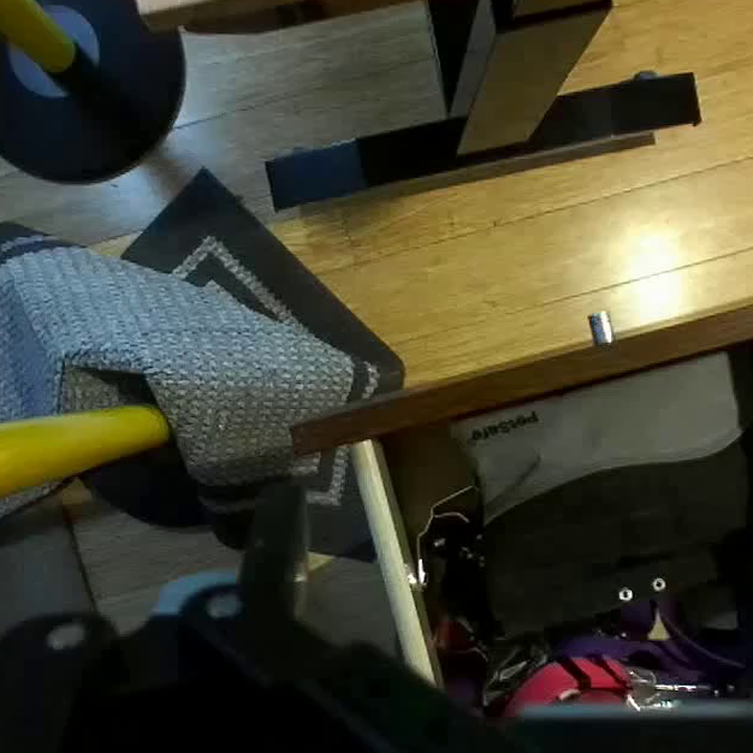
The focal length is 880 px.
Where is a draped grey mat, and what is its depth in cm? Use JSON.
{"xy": [141, 327], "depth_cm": 119.0}
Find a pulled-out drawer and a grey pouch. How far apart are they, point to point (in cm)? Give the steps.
Pulled-out drawer: pixel (646, 353), depth ≈ 43.7 cm
Grey pouch: pixel (611, 430), depth ≈ 53.2 cm
Offset in the image plane ≈ 4.0 cm
Depth offset = 53.2 - 43.7 = 9.5 cm
Straight-line distance = sqrt(offset in the image plane^2 + depth offset^2) = sqrt(4.0^2 + 9.5^2) = 10.3 cm
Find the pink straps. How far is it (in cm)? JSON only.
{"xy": [571, 680], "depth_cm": 56.7}
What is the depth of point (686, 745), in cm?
9.4
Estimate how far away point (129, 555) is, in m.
1.426
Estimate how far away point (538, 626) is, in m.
0.560
